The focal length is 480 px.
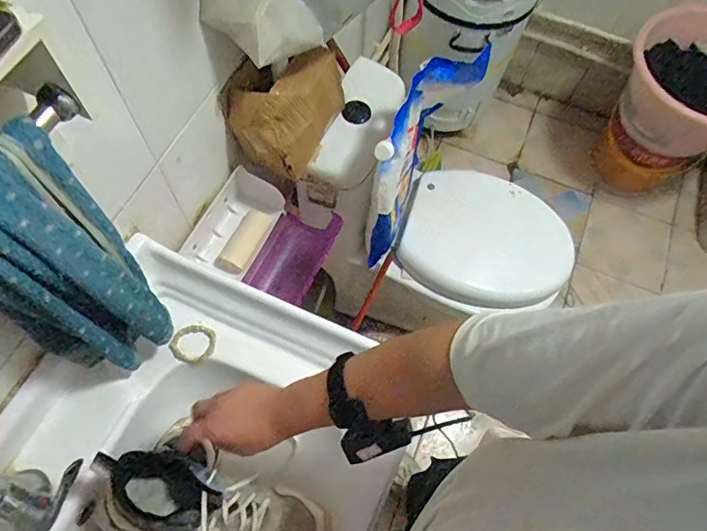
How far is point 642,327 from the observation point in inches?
10.57

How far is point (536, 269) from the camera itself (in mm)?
1300

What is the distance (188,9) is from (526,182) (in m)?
1.347

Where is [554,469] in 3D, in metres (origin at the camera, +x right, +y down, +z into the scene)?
(0.134, 0.136, 0.323)

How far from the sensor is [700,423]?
0.726 feet

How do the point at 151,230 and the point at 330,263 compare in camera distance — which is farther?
the point at 330,263

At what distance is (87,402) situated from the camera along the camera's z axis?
63.5cm

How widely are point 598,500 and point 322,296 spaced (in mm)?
1076

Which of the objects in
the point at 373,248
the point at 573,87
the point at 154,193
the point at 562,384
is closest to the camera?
the point at 562,384

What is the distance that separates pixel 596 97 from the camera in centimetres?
157.6

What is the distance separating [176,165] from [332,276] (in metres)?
0.605

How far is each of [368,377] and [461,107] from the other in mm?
1312

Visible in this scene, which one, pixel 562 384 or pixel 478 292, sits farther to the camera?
pixel 478 292

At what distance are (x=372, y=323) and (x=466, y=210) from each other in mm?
406

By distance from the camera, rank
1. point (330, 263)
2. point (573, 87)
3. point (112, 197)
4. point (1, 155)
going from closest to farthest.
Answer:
point (1, 155) < point (112, 197) < point (330, 263) < point (573, 87)

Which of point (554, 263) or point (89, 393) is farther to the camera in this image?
point (554, 263)

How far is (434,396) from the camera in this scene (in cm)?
41.8

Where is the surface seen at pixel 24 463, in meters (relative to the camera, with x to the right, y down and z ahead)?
(-0.399, 0.240, 0.587)

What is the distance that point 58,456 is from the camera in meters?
0.608

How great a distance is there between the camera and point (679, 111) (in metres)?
1.161

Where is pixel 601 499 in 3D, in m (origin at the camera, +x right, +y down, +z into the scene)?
(0.137, 0.129, 0.268)

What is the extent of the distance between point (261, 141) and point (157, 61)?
226mm

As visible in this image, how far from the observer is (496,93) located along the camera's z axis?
1.739 meters
